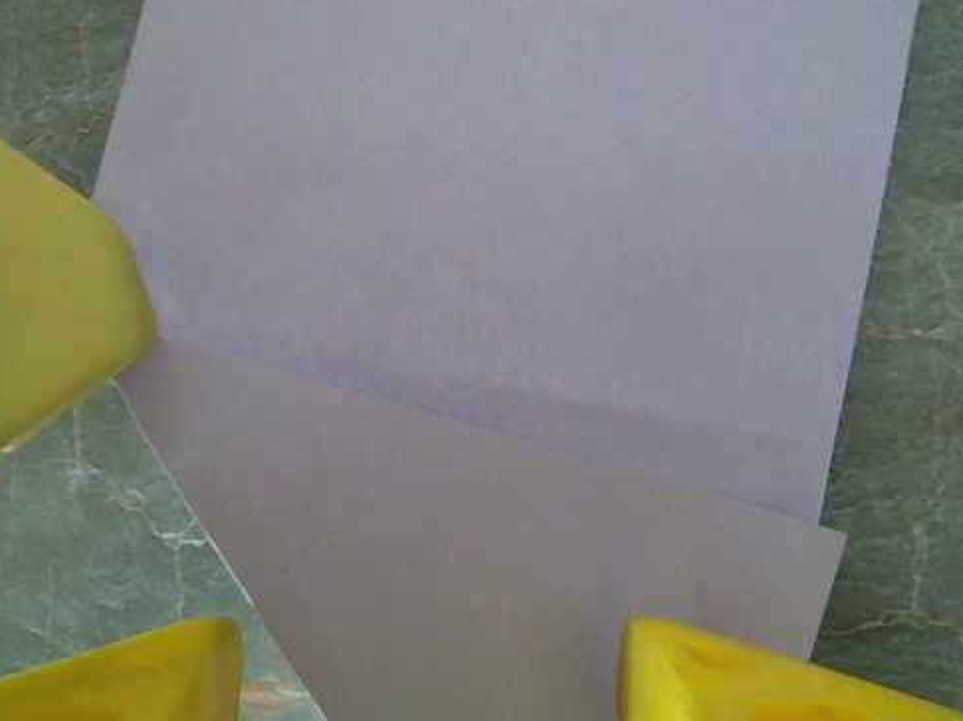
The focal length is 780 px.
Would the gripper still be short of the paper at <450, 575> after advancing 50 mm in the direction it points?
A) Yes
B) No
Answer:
B
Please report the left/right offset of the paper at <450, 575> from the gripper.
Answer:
Right 3 mm
